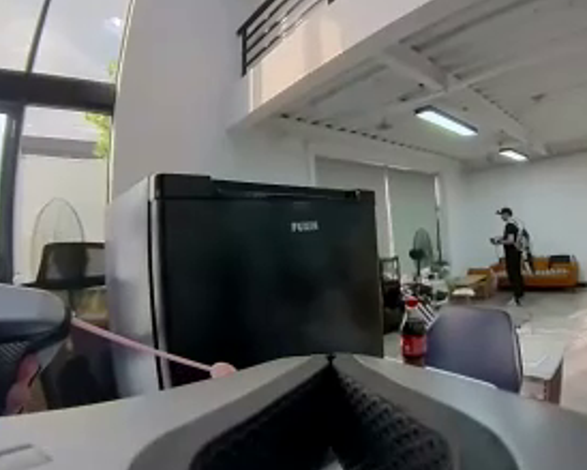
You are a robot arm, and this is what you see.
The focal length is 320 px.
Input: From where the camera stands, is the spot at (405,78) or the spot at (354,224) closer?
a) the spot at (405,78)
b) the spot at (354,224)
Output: b
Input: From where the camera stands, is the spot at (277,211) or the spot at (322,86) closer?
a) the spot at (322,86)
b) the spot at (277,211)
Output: b
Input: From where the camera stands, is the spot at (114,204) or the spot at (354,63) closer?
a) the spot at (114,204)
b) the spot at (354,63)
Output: a
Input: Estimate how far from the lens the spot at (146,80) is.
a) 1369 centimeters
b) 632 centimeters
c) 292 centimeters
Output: c
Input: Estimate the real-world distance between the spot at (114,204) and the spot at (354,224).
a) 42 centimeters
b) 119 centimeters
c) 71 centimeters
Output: a
